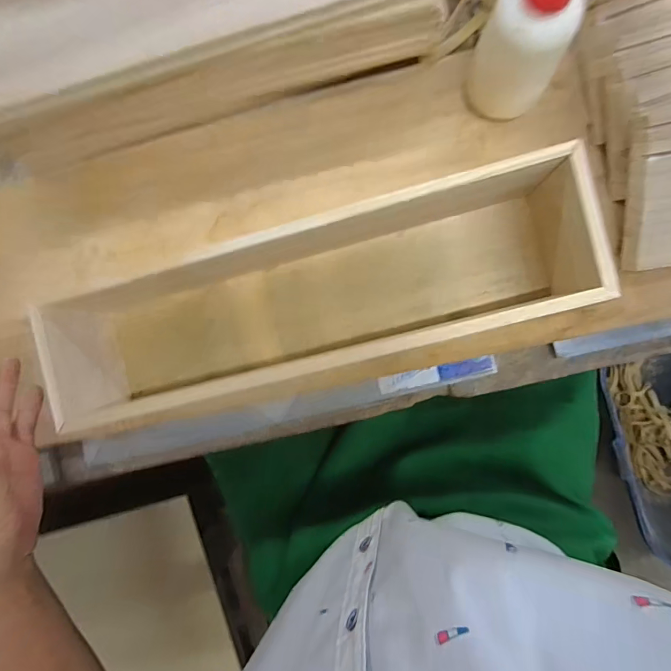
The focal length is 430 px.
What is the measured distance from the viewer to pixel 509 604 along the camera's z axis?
0.211 meters

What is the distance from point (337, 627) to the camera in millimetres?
256

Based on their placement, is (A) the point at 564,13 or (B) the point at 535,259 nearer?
(A) the point at 564,13

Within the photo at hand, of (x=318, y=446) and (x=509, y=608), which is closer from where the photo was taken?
(x=509, y=608)

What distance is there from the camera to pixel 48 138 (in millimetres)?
367

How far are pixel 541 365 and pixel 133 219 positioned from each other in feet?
1.288

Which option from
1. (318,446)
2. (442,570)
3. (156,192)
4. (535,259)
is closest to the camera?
(442,570)

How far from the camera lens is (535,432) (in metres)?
0.438

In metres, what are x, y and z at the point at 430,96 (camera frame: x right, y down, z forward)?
(0.081, -0.203, 0.363)

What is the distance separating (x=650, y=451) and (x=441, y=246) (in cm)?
96.5

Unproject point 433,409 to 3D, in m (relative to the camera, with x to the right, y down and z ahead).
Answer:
(0.108, 0.081, 0.470)

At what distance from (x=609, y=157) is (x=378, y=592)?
363mm

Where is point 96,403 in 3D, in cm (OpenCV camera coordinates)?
(-19.0, 5.4, 33.9)

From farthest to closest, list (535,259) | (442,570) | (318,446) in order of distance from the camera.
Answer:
(318,446) → (535,259) → (442,570)

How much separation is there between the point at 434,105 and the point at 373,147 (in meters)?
0.061

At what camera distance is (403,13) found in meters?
0.305

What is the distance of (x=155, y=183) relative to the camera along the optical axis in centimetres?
39.0

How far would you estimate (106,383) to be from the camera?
1.177 ft

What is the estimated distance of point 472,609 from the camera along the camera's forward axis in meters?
0.213

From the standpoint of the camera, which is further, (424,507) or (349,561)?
(424,507)

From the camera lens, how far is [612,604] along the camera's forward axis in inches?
7.68

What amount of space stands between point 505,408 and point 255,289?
0.286 metres

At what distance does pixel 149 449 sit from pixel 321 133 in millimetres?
335
